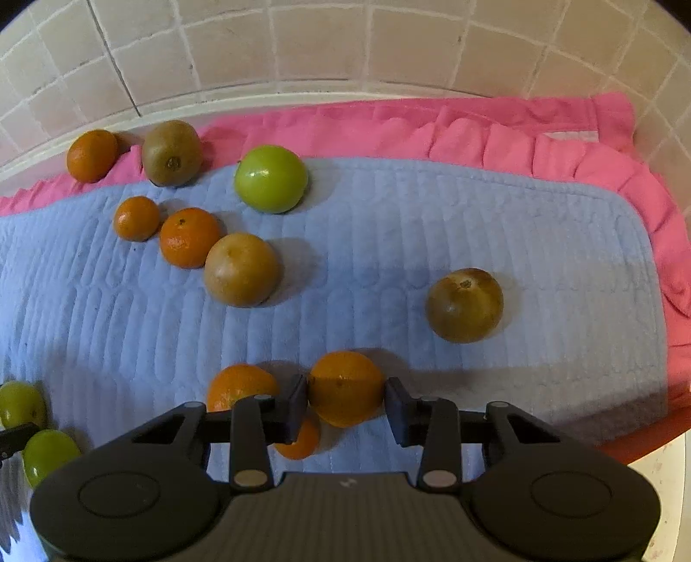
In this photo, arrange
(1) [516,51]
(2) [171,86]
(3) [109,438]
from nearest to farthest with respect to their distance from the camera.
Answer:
(3) [109,438] → (1) [516,51] → (2) [171,86]

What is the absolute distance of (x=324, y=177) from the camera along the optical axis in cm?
22.2

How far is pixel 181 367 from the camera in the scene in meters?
0.17

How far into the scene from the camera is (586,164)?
0.21m

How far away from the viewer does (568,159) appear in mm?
219

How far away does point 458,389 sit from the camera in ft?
0.58

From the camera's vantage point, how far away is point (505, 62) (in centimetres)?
18.9

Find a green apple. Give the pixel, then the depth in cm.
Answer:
(270,177), 18.6 cm

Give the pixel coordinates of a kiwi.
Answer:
[173,151]

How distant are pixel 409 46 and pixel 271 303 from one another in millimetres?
223

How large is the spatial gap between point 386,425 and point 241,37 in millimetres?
296

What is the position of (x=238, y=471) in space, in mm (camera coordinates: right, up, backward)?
(-23, -34, -58)

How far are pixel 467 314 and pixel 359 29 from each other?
221 mm

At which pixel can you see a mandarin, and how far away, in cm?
(346, 385), 13.2 cm

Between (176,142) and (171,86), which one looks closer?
(176,142)

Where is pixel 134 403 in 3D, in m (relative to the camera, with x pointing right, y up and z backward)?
(-0.137, -0.063, -0.166)

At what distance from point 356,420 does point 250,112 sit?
258 mm

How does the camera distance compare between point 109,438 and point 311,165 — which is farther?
point 311,165

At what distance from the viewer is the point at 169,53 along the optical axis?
178 millimetres

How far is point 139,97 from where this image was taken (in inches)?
8.43

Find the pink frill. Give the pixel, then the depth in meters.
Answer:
(475, 130), 0.218 meters
